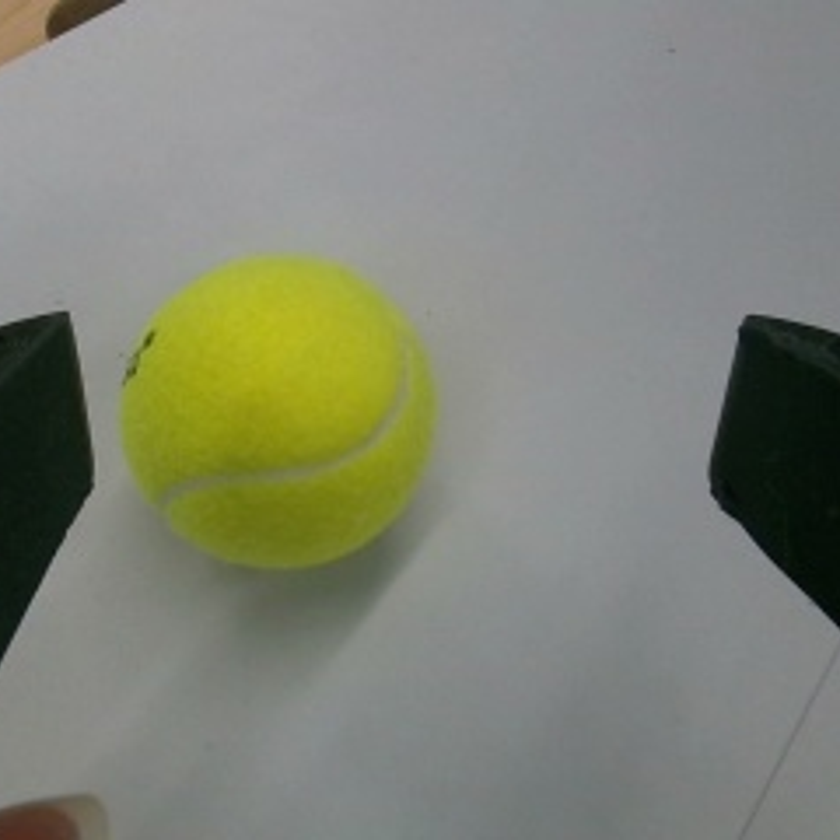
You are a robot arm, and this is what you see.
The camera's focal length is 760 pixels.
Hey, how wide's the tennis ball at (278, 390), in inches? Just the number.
2.4
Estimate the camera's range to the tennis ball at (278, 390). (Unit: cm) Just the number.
13.4
